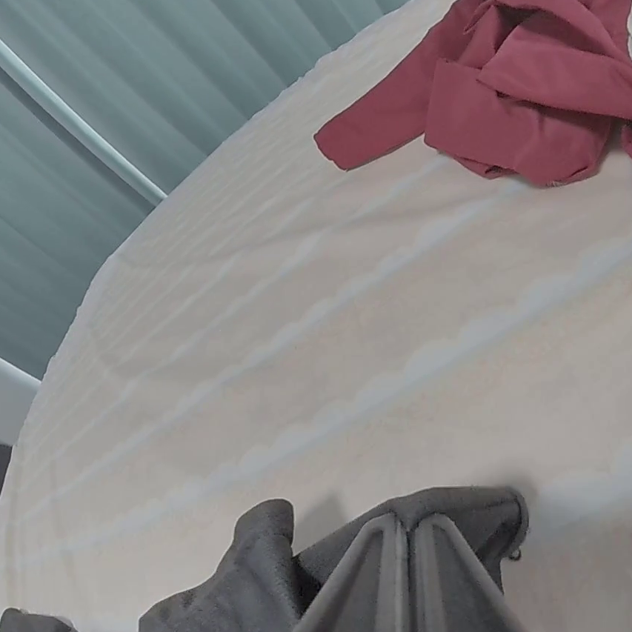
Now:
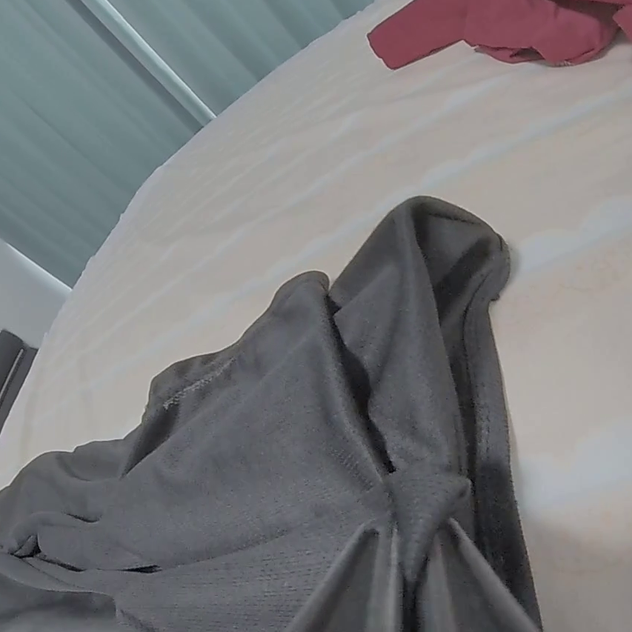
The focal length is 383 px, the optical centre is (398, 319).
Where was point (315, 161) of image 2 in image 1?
[274, 300]
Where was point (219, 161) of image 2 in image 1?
[171, 266]
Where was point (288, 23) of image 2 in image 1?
[230, 93]
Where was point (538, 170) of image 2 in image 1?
[552, 371]
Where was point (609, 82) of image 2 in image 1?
[616, 221]
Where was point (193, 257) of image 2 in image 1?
[155, 407]
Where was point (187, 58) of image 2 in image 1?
[131, 137]
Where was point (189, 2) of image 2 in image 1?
[128, 79]
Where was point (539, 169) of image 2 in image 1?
[553, 369]
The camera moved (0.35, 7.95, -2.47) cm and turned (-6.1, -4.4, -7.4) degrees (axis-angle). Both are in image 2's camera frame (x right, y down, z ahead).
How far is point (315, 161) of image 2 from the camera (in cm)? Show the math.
In image 1: (274, 300)
Lens distortion: too large to triangulate
Depth by eye ≈ 30.8 cm
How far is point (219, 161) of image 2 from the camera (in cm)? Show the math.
In image 1: (171, 266)
Lens distortion: too large to triangulate
Depth by eye ≈ 56.4 cm
